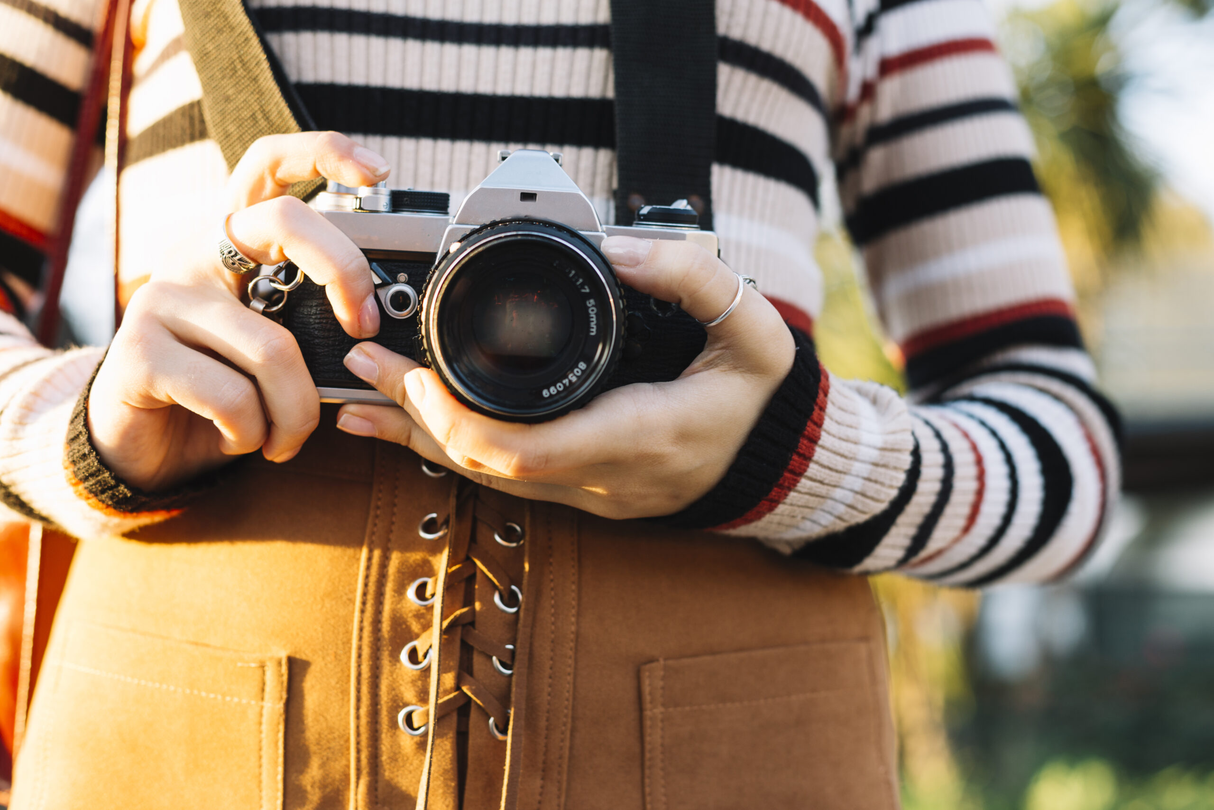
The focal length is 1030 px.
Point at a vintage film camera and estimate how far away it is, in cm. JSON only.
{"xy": [498, 292], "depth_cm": 32.4}
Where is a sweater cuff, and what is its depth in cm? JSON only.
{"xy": [768, 452], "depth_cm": 32.8}
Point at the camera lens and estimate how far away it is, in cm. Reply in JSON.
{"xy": [523, 320], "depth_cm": 32.7}
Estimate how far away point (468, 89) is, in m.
0.363
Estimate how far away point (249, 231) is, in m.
0.316
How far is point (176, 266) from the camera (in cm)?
32.6
